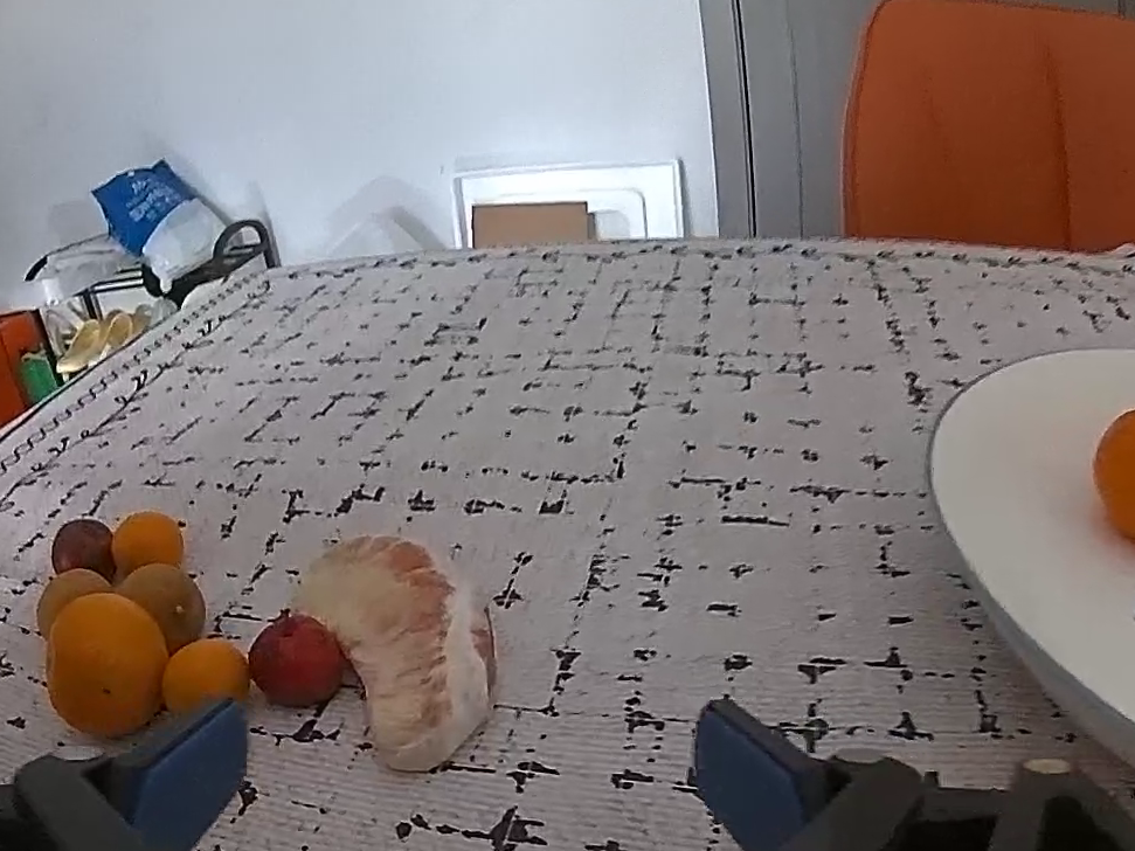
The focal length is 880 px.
Prompt: Do you know how wide the small red fruit is? (Unit: inches)
Response: About 1.0 inches.

Prompt: Tell me the width of the pomelo segment in the real world. (Unit: inches)
Response: About 1.5 inches.

Prompt: Who is nearer to the camera, the orange chair or the white plate?
Response: The white plate.

